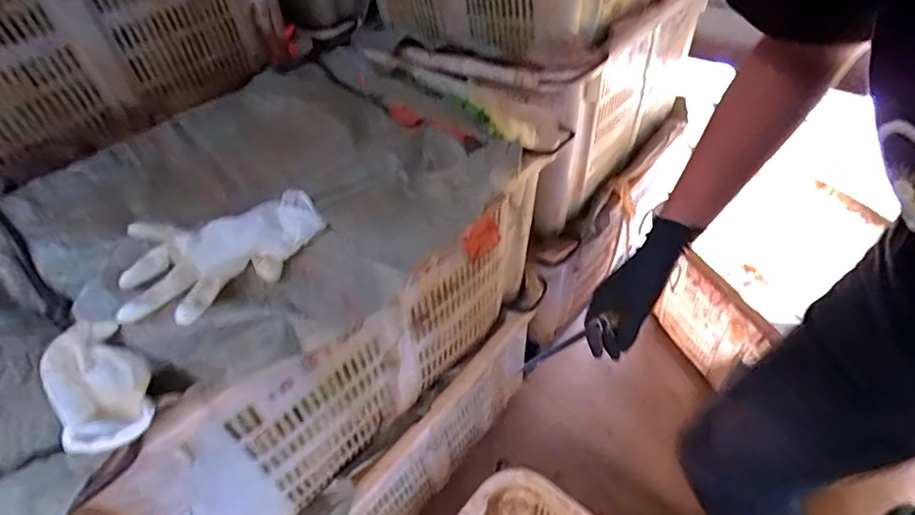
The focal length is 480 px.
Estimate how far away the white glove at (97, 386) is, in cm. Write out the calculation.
Endpoints: (95, 321), (95, 453)
True span ≈ 10.4 cm
Span in the image = 453 - 321 = 132 px
Distance = focal length * true span / span in the image = 480 * 10.4 / 132 = 37.8 cm
